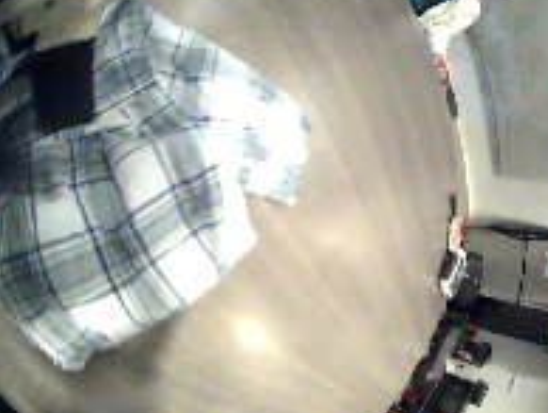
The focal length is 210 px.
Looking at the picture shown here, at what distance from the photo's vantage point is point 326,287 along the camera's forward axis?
0.274m

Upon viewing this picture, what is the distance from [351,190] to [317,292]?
0.151 meters

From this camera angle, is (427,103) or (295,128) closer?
(295,128)

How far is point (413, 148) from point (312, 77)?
0.971 feet

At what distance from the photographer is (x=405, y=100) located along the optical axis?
14.48 inches

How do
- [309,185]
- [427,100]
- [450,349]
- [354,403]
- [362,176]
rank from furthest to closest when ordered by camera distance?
[450,349]
[427,100]
[354,403]
[362,176]
[309,185]

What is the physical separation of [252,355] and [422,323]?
59.9cm

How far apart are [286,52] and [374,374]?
645 millimetres

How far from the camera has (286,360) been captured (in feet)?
0.811

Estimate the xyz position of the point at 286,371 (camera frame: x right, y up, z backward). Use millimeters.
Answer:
(9, -230, -248)

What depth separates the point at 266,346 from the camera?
0.231 m

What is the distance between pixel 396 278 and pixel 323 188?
28.4cm

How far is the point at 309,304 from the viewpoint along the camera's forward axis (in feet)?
0.857

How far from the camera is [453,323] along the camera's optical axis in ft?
4.953

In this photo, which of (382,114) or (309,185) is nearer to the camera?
(309,185)

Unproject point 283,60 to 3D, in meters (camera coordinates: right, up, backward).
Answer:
(0.006, 0.172, -0.222)

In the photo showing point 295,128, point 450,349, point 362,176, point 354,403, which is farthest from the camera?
point 450,349

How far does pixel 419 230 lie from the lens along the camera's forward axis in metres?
0.423

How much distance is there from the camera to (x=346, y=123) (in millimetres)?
278

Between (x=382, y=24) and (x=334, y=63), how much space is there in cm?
24.2

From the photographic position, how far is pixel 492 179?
1.216 meters

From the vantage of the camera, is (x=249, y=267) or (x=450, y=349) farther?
(x=450, y=349)

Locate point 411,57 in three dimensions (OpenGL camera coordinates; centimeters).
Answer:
(32.4, 37.8, -38.9)
